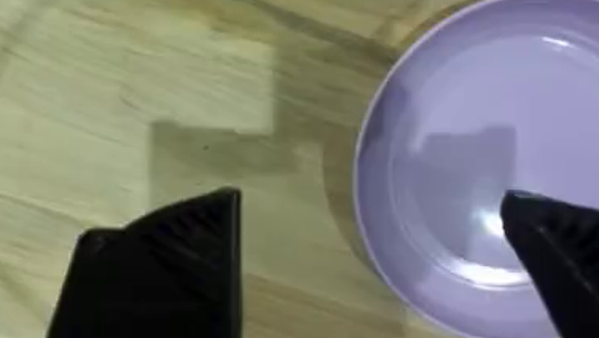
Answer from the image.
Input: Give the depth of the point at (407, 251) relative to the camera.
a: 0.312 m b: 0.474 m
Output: a
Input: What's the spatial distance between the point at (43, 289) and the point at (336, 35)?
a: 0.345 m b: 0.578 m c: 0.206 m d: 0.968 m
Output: c
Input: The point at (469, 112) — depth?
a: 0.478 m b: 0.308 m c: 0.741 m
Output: b
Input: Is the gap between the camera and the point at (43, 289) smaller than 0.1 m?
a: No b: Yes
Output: a
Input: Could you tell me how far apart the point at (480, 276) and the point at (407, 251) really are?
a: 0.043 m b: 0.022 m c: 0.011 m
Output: a
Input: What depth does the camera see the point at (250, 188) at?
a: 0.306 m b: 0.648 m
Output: a
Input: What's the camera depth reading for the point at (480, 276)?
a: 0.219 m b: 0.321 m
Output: b
